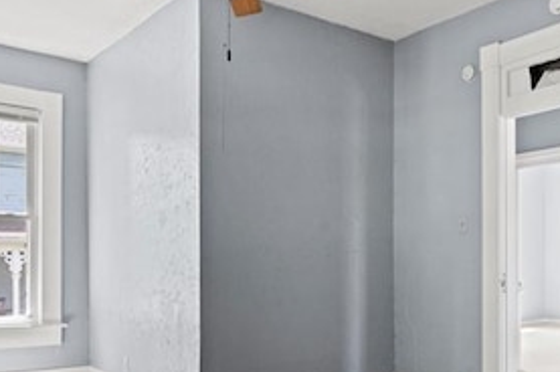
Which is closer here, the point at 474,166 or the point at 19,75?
the point at 474,166

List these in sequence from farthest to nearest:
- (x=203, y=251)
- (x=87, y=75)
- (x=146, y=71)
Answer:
(x=87, y=75), (x=146, y=71), (x=203, y=251)

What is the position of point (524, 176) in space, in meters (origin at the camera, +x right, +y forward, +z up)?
(4.13, 10.50, 0.18)

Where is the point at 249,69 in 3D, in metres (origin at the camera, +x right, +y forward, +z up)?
(-0.17, 4.53, 0.75)

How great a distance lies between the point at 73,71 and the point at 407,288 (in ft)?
11.3

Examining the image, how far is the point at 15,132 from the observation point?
5.97m

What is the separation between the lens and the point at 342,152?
16.0ft

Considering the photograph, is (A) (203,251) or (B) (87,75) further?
(B) (87,75)

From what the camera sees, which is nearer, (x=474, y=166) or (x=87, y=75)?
(x=474, y=166)

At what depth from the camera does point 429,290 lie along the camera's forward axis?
4672 mm

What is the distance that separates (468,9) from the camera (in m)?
4.58

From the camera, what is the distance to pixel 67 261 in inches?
232

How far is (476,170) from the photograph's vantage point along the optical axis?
14.5ft

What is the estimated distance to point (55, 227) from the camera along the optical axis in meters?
5.88

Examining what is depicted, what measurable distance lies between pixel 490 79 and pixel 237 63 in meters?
1.68

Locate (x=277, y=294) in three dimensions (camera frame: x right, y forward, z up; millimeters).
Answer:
(-4, 4424, -746)

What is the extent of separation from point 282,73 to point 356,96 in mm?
655

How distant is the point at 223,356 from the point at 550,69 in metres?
2.79

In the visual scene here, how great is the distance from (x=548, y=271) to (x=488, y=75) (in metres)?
7.15

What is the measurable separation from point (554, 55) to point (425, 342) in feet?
7.21

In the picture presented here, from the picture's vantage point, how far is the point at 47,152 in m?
5.94

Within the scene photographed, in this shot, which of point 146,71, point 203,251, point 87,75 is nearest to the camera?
point 203,251

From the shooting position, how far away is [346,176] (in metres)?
4.86
